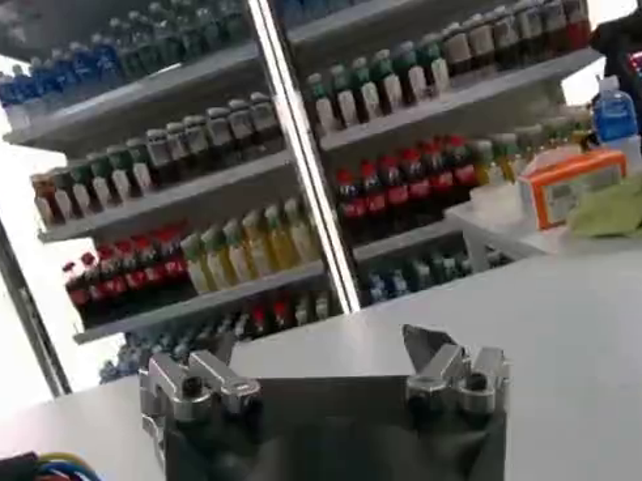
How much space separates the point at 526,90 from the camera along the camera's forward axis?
5.328ft

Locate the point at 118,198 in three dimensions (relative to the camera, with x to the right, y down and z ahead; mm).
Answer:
(-680, -142, 1432)

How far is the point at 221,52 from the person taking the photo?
1.35 meters

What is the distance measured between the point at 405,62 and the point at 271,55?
0.42 meters

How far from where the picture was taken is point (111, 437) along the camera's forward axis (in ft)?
1.53

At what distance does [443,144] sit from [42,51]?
1524 millimetres

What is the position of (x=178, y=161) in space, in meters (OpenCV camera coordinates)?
(-0.464, -0.257, 1.400)

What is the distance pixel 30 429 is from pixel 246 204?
1.21 m

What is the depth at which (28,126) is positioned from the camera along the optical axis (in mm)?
1416

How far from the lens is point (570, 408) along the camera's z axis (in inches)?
11.96

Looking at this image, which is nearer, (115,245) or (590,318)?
(590,318)

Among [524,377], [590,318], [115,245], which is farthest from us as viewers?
[115,245]

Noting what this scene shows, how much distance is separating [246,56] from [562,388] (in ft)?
4.25

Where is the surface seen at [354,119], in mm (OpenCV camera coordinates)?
(102, -365, 1321)

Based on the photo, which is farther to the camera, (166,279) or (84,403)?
(166,279)

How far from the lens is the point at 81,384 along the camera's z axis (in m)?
2.18

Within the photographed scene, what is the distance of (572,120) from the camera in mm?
1306

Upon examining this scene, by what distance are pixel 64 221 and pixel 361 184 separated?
3.306 ft

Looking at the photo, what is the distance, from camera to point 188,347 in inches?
56.65

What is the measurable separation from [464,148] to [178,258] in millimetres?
975

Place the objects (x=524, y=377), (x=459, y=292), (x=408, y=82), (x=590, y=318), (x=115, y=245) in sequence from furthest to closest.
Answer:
(x=115, y=245) > (x=408, y=82) > (x=459, y=292) > (x=590, y=318) > (x=524, y=377)

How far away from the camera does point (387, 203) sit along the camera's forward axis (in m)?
1.36

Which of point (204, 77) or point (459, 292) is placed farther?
point (204, 77)
